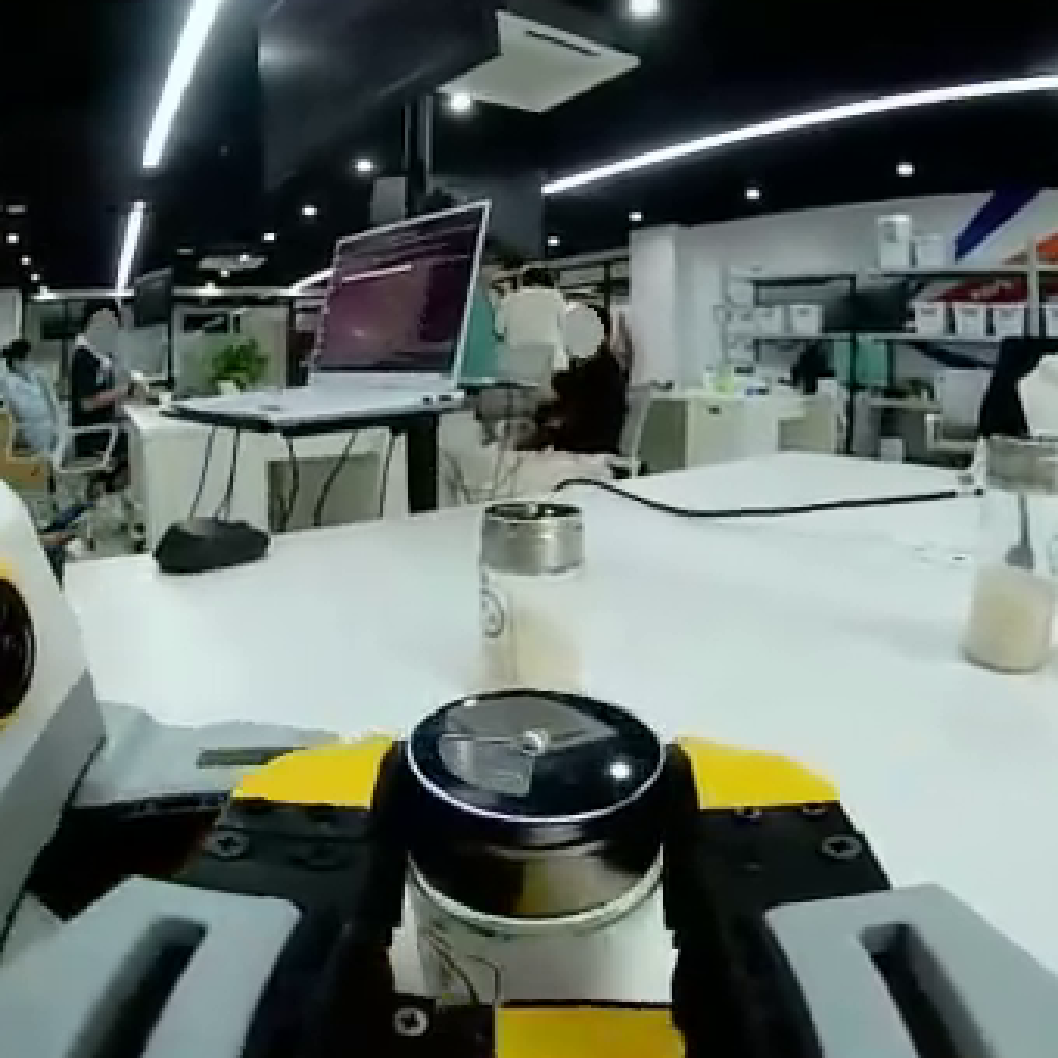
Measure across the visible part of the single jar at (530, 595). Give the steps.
Actual span ≈ 4.1 cm
Endpoints: (480, 595), (577, 595)
Span in the image = 577 − 480 = 97 px
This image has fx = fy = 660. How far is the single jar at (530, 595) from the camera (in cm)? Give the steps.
Depth = focal length × actual span ÷ span in the image = 660 × 4.1 ÷ 97 = 27.9 cm
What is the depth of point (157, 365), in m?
3.888
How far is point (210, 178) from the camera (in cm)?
469.3
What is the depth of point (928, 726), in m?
0.235
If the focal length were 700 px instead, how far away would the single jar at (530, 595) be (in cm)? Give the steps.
Depth = focal length × actual span ÷ span in the image = 700 × 4.1 ÷ 97 = 29.6 cm
